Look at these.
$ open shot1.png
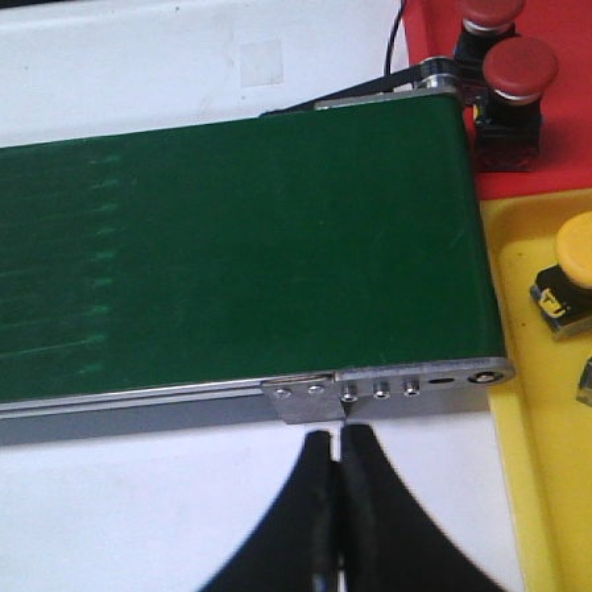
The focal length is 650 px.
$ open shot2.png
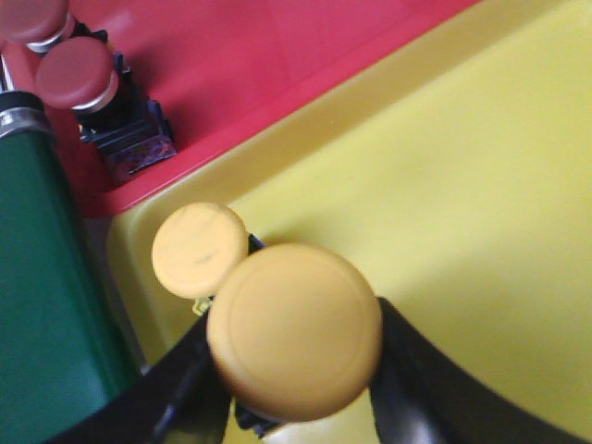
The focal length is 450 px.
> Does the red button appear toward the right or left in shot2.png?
Left.
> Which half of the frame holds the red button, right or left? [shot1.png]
Right.
